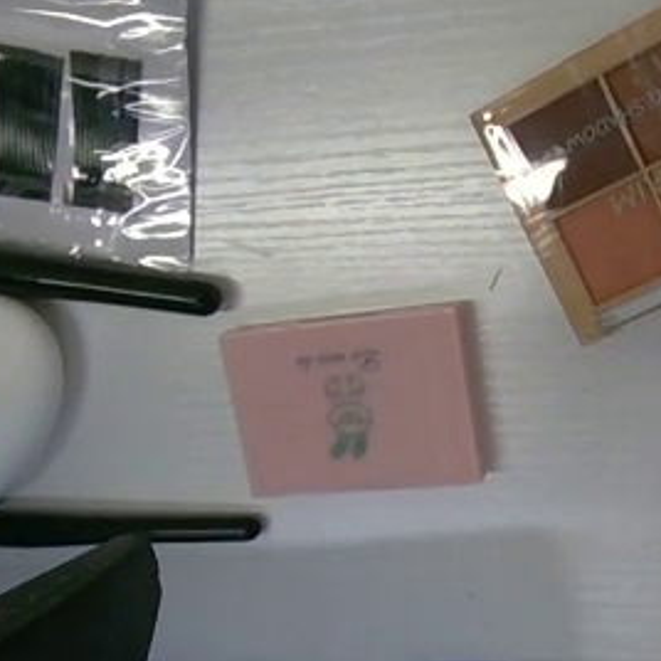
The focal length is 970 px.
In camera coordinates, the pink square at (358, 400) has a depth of 28.0 cm.
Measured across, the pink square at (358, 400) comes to 5.1 cm.
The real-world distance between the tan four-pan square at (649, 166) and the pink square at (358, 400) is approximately 10.3 cm.
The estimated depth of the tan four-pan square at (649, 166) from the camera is 24.5 cm.
